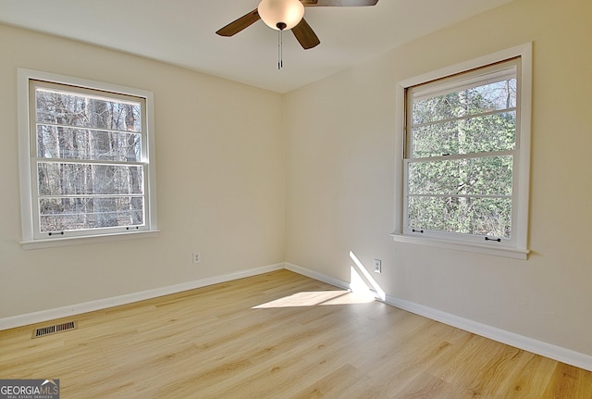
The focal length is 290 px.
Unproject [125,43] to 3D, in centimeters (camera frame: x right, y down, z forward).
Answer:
(-166, -151, 282)

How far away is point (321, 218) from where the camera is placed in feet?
12.7

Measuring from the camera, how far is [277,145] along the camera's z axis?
435 cm

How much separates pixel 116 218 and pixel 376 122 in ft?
9.69

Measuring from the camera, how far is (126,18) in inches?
94.7

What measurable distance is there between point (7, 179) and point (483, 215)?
4.09 metres

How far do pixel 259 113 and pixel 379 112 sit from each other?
5.78ft

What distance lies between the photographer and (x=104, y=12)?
7.59ft

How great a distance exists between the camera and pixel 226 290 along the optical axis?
3.51m

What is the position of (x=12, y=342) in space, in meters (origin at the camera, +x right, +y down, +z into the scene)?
(-2.24, 1.13, 2.30)

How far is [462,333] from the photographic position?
2436mm

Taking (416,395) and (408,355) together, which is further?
(408,355)

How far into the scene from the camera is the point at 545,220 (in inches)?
83.3

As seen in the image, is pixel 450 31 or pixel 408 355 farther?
pixel 450 31

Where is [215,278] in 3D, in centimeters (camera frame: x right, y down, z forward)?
(-104, 101, 375)

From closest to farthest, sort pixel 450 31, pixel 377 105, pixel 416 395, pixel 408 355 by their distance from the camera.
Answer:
pixel 416 395 < pixel 408 355 < pixel 450 31 < pixel 377 105

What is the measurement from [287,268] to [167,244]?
1.79m

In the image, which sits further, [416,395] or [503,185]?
[503,185]

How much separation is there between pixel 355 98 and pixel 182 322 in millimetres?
2944

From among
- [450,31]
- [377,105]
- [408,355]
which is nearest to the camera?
[408,355]

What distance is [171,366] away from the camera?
202cm

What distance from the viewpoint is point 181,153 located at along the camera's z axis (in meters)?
3.44

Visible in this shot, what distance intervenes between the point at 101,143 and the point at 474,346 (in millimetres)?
3839
